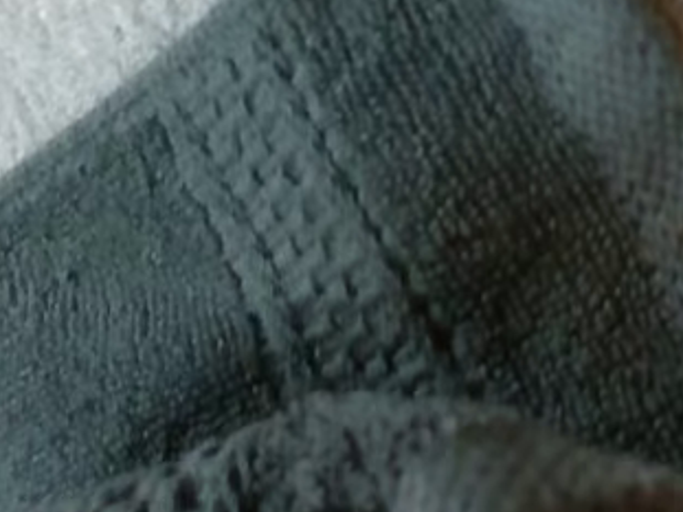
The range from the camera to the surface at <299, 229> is 5.5 inches.
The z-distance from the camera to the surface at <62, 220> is 6.4 inches.
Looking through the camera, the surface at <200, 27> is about 6.4 inches away.
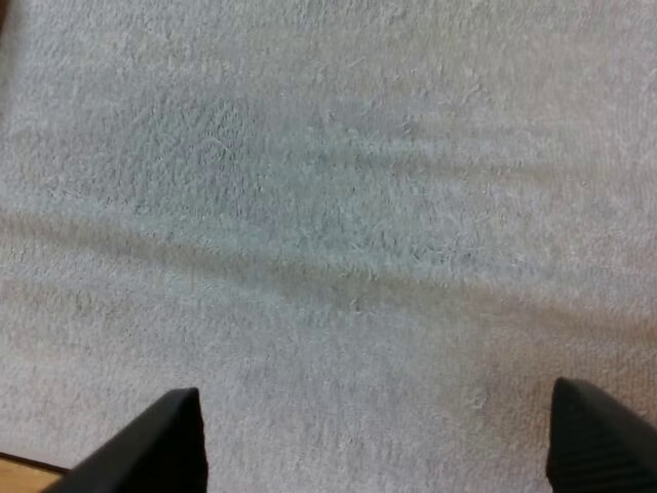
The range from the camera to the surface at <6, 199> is 17.2 inches.
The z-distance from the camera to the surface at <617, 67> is 12.3 inches.
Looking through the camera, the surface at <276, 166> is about 14.5 inches away.
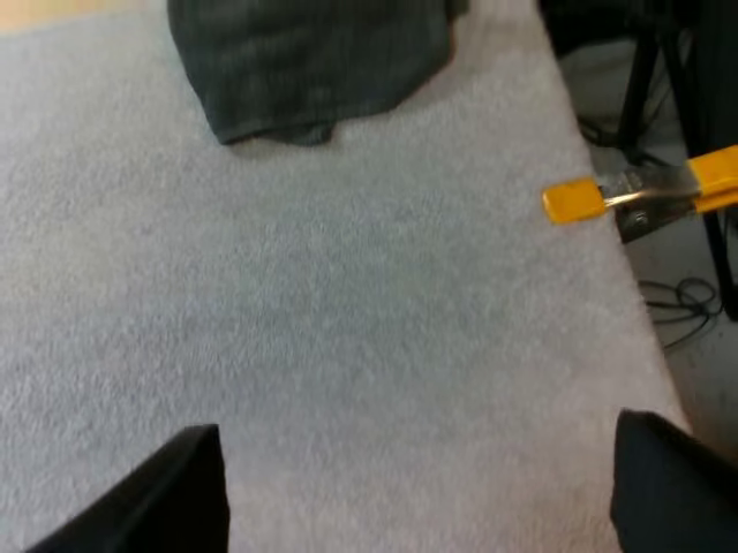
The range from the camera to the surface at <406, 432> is 15.1 inches.
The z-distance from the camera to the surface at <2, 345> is 17.5 inches.
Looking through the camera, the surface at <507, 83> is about 19.2 inches away.
